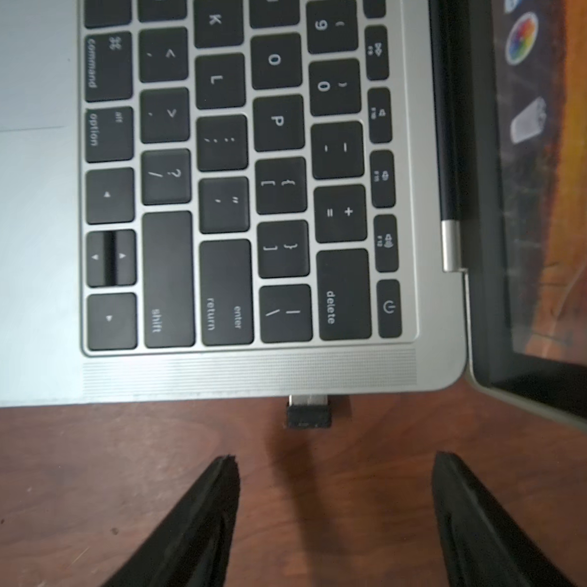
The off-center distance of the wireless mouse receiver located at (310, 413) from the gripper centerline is 1.0 cm to the left.
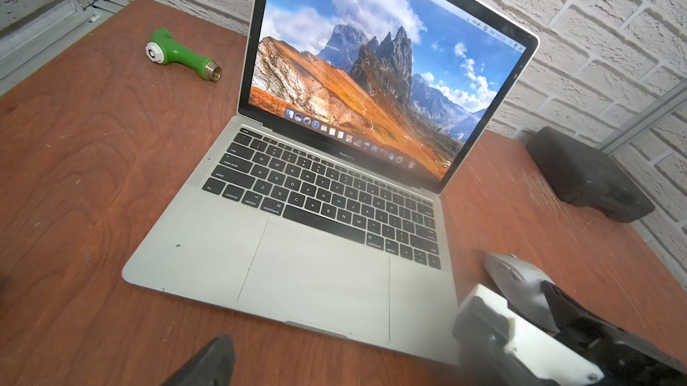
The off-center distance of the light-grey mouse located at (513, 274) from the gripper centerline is 19.4 cm to the right.
